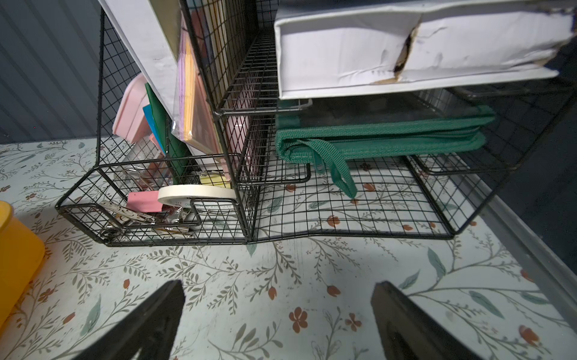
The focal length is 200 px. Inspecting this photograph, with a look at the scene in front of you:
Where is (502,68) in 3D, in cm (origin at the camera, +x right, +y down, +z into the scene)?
(13.7, -6.1, 12.4)

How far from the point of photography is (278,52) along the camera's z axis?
12.1 centimetres

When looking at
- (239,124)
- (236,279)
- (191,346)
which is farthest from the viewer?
(239,124)

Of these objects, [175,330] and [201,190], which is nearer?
[175,330]

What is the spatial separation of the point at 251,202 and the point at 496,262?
0.813ft

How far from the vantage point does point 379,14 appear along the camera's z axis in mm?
113

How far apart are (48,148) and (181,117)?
51.0 cm

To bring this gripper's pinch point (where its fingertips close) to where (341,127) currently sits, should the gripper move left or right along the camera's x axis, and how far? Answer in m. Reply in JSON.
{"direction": "right", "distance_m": 0.049}

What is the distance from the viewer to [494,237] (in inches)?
8.09

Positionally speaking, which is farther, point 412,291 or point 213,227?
point 213,227

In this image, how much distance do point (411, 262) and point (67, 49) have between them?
63.2cm

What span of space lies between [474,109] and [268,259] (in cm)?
21.8

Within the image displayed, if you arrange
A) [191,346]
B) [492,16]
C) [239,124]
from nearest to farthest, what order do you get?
[492,16], [191,346], [239,124]

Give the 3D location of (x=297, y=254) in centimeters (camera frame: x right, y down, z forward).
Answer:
(1.9, 7.9, 21.7)

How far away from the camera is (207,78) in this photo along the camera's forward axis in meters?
0.124

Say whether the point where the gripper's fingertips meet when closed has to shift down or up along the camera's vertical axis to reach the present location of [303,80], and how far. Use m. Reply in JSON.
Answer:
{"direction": "up", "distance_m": 0.109}

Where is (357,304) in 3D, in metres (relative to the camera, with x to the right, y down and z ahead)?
(0.070, 0.108, 0.180)

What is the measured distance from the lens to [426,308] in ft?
0.567

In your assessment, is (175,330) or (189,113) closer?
(175,330)

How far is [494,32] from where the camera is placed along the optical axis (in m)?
0.113

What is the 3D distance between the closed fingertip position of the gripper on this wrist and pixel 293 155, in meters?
0.105

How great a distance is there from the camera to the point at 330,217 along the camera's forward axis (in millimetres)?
242

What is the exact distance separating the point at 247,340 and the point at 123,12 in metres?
0.273

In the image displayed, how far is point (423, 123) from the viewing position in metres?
0.154

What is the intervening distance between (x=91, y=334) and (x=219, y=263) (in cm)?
12.2

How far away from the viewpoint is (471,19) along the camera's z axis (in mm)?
110

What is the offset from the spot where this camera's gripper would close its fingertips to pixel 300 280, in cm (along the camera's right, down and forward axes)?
(2.0, 4.6, 10.5)
